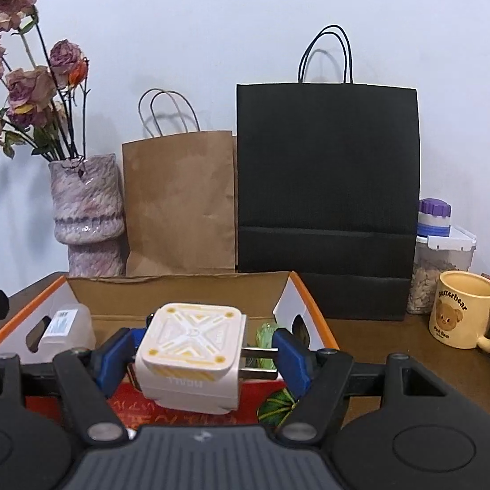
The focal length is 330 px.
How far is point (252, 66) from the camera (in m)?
0.48
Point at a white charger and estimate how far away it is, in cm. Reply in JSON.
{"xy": [189, 351], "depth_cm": 11.8}
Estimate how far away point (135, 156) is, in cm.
55.1
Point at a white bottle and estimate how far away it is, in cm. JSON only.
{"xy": [65, 327], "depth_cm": 32.2}
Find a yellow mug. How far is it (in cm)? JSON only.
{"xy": [467, 314], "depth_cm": 31.0}
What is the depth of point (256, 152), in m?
0.43
